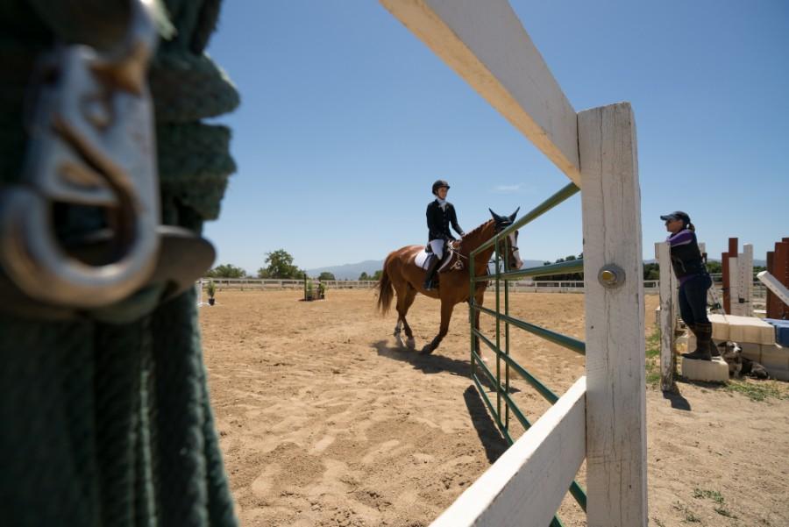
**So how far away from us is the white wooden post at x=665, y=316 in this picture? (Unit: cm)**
410.2 centimeters.

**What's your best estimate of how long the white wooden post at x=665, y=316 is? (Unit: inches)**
53.8 inches.

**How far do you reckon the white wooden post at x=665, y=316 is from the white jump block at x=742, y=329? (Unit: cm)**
121.0 centimeters.

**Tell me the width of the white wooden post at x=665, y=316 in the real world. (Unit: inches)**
5.7 inches.

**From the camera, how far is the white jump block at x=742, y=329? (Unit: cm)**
459.6 centimeters.

